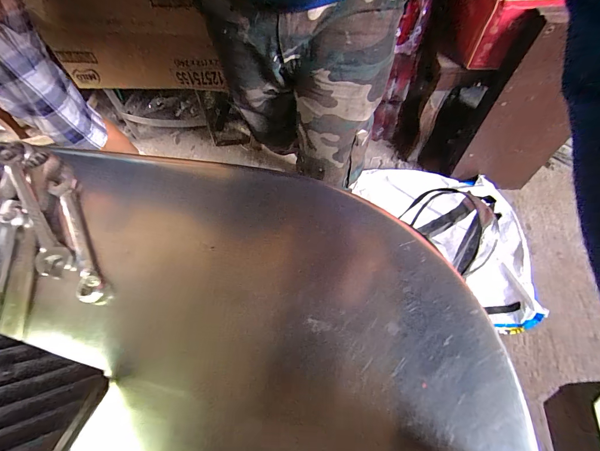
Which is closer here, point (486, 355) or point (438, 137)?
point (486, 355)

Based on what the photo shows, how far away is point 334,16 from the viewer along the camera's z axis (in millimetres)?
449

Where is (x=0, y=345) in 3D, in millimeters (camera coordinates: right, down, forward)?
(-180, 72, 177)

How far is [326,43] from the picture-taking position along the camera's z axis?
48.1 cm

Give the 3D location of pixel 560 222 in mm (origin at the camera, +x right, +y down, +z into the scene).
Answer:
(935, -12, 1059)

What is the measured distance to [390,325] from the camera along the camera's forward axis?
0.219 m

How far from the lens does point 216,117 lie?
4.413 feet

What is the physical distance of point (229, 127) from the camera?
1.365 meters

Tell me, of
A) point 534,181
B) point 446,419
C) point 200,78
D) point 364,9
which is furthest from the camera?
point 534,181

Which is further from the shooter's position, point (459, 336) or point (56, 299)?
point (56, 299)

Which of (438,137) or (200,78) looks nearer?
(200,78)

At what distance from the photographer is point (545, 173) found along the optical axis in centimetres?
119.5

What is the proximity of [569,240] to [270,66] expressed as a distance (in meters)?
1.133

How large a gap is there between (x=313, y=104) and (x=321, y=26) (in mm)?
128

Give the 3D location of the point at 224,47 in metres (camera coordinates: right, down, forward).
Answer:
(-0.141, -0.331, 0.550)

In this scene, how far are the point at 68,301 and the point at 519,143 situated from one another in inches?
45.83

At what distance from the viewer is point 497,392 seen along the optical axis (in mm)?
199

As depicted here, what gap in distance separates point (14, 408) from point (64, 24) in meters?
1.147

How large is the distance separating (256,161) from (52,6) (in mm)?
777

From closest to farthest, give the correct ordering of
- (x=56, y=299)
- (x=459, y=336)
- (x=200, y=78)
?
(x=459, y=336)
(x=56, y=299)
(x=200, y=78)

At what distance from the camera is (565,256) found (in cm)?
98.5

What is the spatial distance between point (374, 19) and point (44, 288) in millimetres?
537

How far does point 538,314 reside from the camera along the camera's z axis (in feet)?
2.963
